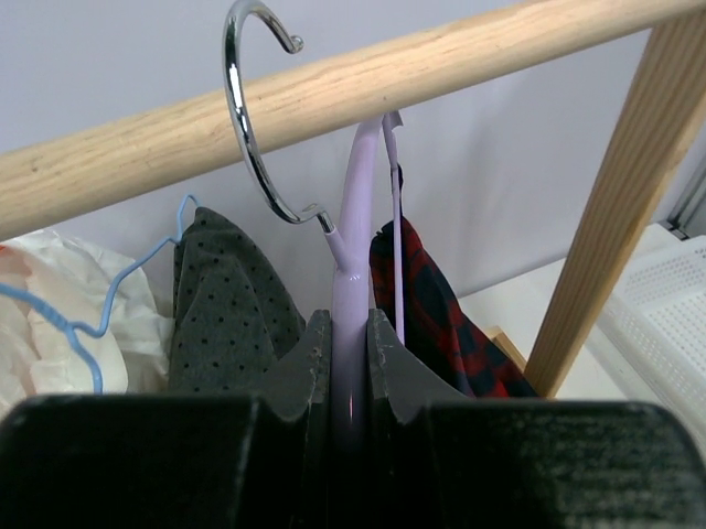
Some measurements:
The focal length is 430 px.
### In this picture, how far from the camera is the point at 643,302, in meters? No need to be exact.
Approx. 0.71 meters.

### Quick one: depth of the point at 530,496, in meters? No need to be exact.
Approx. 0.03 meters.

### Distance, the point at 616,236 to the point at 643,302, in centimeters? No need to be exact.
Approx. 46 centimeters.

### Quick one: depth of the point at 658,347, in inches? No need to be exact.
Approx. 24 inches.

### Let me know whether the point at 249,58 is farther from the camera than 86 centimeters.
No.

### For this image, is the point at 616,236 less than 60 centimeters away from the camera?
Yes.

